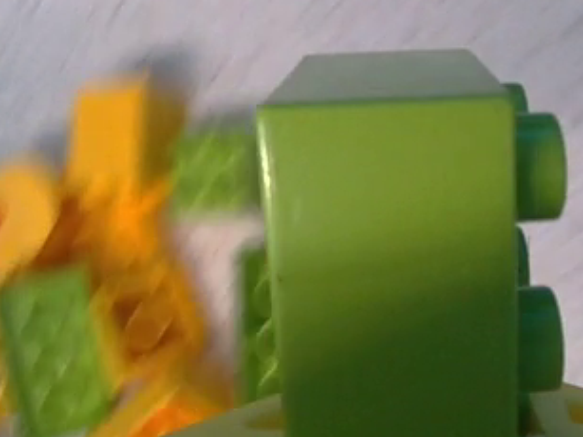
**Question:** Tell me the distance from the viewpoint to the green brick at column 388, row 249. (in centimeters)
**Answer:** 6

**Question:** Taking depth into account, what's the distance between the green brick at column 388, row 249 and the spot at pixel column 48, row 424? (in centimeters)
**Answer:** 27

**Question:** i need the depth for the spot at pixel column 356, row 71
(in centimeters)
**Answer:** 7

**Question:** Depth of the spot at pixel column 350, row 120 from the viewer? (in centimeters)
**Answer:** 6

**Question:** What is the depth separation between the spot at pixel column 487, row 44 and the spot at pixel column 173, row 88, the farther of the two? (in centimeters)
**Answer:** 6

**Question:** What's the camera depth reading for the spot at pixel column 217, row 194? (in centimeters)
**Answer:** 28

